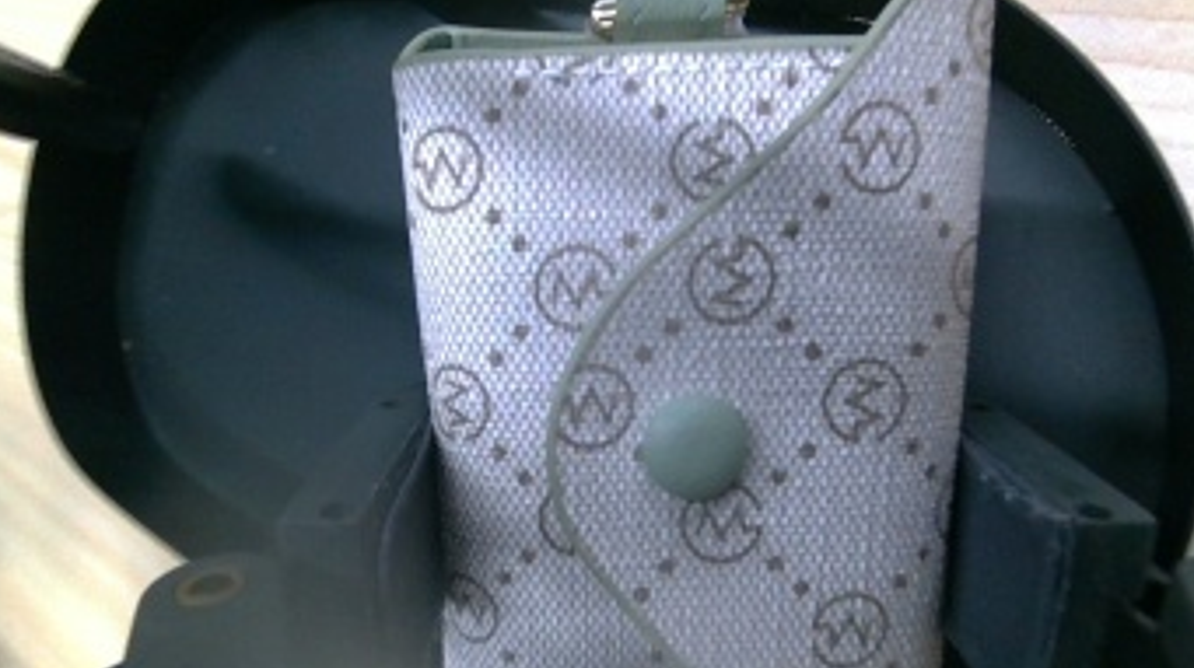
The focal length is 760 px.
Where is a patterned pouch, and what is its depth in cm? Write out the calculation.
Pixel: (709, 403)
Opposite edges: (432, 388), (961, 388)
Size in pixels = 961 - 432 = 529 px
Real size ≈ 5.4 cm
Depth = focal length * real size / size in pixels = 760 * 5.4 / 529 = 7.8 cm
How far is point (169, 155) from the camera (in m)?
0.238
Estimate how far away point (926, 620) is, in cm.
8.2
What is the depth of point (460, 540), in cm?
8.4
